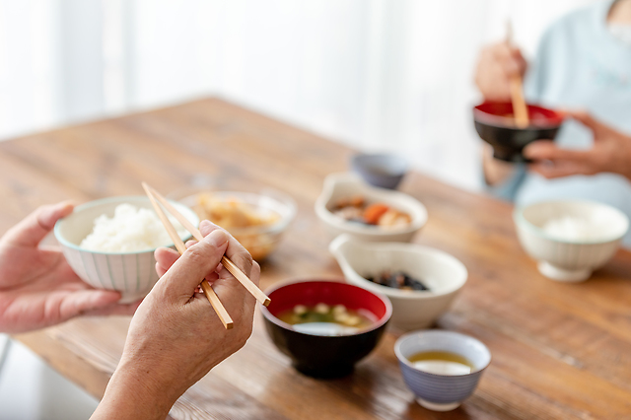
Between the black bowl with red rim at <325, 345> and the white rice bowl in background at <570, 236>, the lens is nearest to the black bowl with red rim.
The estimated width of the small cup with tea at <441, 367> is 3.2 inches.
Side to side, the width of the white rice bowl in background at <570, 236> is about 4.9 inches.
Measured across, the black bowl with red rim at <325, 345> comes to 4.5 inches.
